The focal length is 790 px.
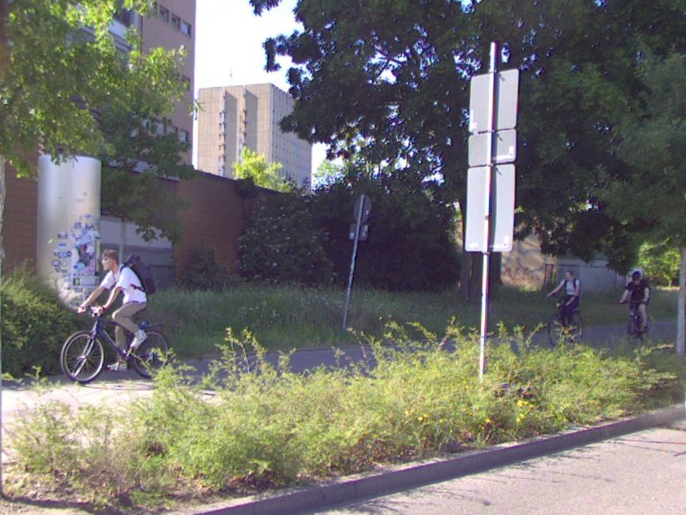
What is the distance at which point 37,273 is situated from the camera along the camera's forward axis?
11.5m

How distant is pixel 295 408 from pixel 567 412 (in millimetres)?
3315

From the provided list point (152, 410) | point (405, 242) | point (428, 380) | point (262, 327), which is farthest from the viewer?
point (405, 242)

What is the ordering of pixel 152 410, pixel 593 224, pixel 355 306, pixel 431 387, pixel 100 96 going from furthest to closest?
pixel 593 224, pixel 355 306, pixel 431 387, pixel 152 410, pixel 100 96

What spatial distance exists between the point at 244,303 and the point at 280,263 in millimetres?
14119

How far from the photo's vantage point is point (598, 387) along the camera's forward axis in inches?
390

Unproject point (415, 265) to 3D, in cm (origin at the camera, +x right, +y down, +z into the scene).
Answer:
(309, 37, 3605)

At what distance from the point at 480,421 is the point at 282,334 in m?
7.61

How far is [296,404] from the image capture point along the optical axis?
23.6 feet

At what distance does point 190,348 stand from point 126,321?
2.44m

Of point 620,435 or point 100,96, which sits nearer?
point 100,96

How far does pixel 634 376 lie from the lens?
1001cm

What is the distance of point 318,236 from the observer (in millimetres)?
32521

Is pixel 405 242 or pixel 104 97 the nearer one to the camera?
pixel 104 97

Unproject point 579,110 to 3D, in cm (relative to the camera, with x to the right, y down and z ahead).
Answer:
(623, -375, 2237)

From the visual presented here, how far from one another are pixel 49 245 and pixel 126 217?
16.1ft

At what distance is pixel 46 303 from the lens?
1075cm

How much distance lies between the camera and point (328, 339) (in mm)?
15553

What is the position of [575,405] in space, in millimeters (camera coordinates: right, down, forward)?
(2546, 1595, 9174)

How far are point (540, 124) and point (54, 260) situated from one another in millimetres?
14032

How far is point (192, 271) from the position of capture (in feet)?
88.3

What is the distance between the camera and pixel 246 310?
16201 mm

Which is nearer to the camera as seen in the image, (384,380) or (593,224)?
(384,380)
